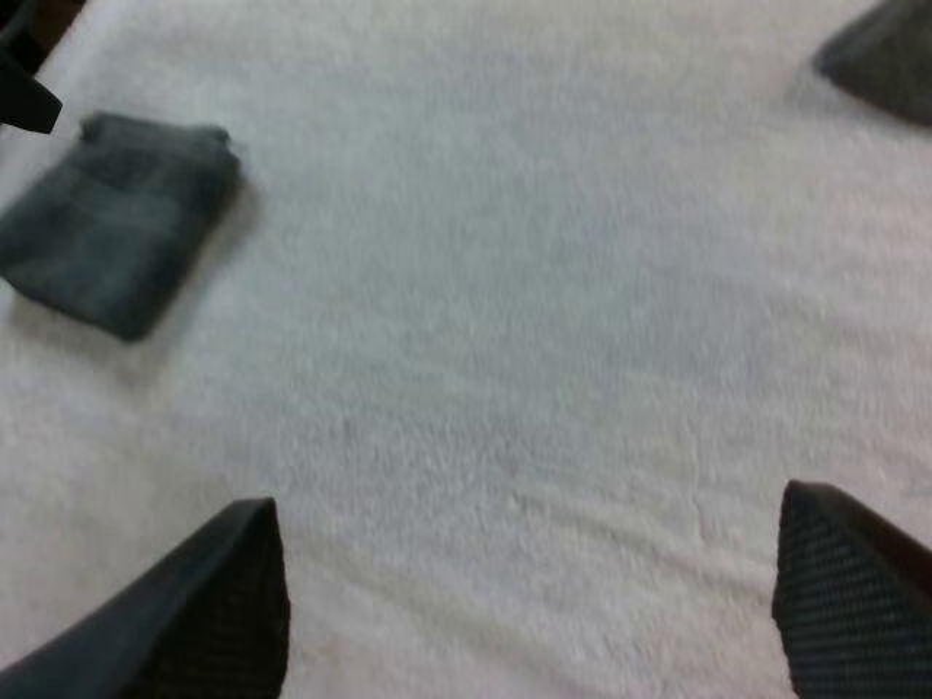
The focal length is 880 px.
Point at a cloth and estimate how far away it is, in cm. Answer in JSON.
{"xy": [102, 241], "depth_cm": 57.4}
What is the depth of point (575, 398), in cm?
47.9
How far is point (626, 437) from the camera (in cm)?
46.2
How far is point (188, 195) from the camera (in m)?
0.579
